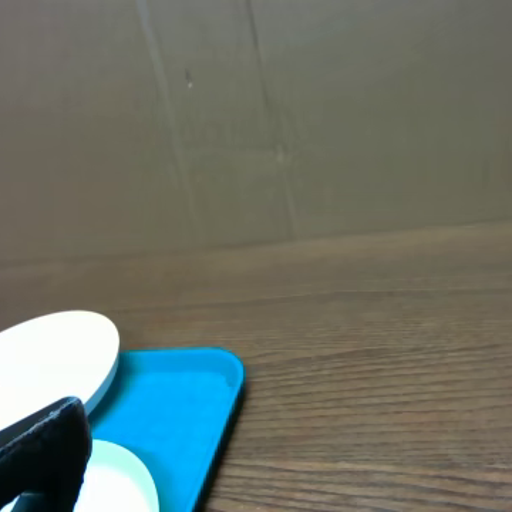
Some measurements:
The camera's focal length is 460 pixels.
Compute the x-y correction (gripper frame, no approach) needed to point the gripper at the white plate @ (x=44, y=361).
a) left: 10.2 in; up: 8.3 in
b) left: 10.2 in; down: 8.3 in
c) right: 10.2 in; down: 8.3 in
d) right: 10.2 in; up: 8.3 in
b
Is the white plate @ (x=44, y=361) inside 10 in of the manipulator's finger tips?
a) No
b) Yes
a
